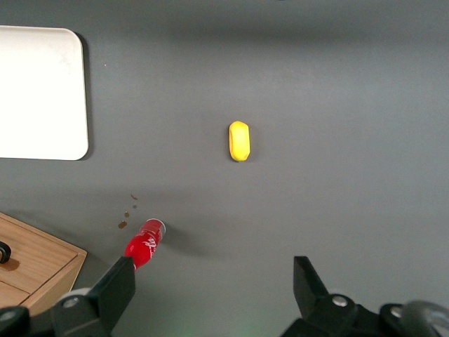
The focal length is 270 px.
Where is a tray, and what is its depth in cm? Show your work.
Position in the image: (41, 92)
Opposite edges: (45, 27), (45, 159)
Size in the image = 159 - 27 = 132 px
Actual size ≈ 27.1 cm
Depth = focal length · actual size / size in the image = 270 · 27.1 / 132 = 55.4 cm
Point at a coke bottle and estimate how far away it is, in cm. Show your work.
Position in the image: (144, 243)
Opposite edges: (135, 234), (155, 250)
Size in the image = √((155 - 135)² + (250 - 234)²) = 26 px
Actual size ≈ 5.0 cm
Depth = focal length · actual size / size in the image = 270 · 5.0 / 26 = 51.9 cm
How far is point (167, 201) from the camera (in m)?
0.62
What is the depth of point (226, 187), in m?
0.61
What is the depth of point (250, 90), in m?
0.57
